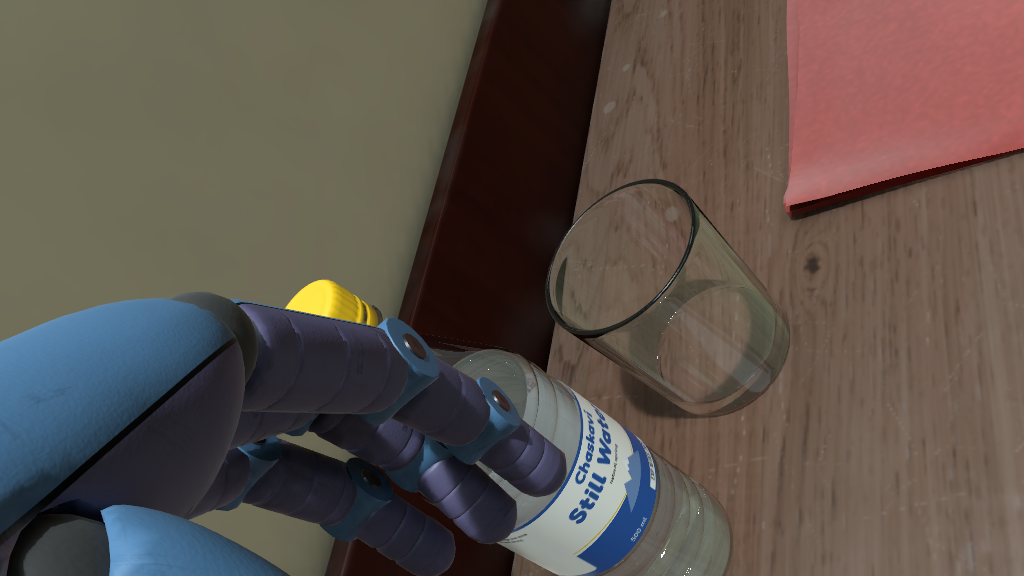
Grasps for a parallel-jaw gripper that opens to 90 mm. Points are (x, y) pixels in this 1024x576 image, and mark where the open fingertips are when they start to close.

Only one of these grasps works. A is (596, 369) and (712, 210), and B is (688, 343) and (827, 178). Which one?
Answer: A

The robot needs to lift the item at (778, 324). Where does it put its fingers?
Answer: [[588, 361], [723, 214]]

